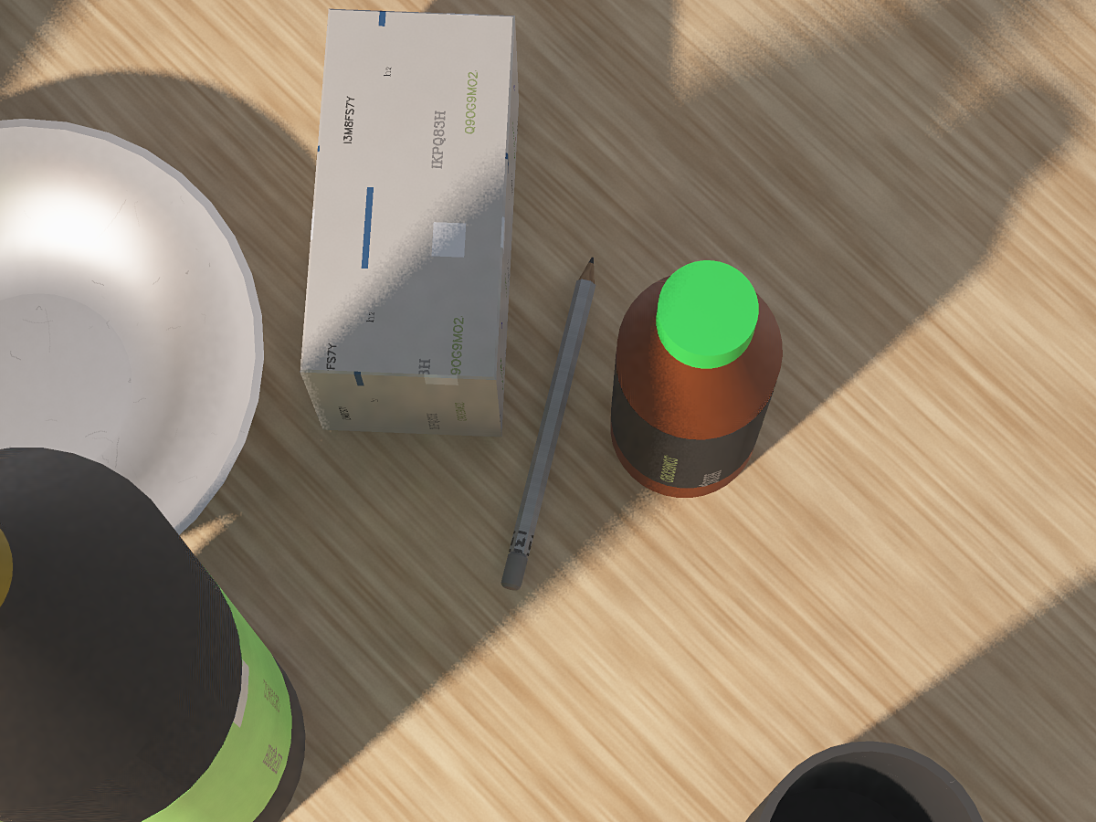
Question: Guess how far the box at 412,223 is from the lens. (in centimeters) Round it. Reply in plain English.
Answer: The box at 412,223 appears at a camera distance of 72cm.

Question: Distance, the bottle at 693,379 to the pencil at 549,430? (in centimeters) Round it. Reply in plain English.
Answer: The actual distance between the bottle at 693,379 and the pencil at 549,430 is close to 12cm.

Question: Of the pencil at 549,430 and the bottle at 693,379, which has the smaller depth? Reply in plain English.
Answer: From the camera's viewpoint, the closer of the pencil at 549,430 and the bottle at 693,379 is the bottle.

Question: How far does the camera sit from the surface at 155,768? (in centimeters) Round it. Reply in plain English.
Answer: The surface at 155,768 sits 54cm from the camera.

Question: What's the range from the camera to the surface at 791,796? (in centimeters) Round it. Reply in plain English.
Answer: The scene depth at the surface at 791,796 is 73cm.

Question: Please report the distance between the lens and the surface at 457,418. (in centimeters) Round it. Reply in plain English.
Answer: The distance between the lens and the surface at 457,418 is 75cm.

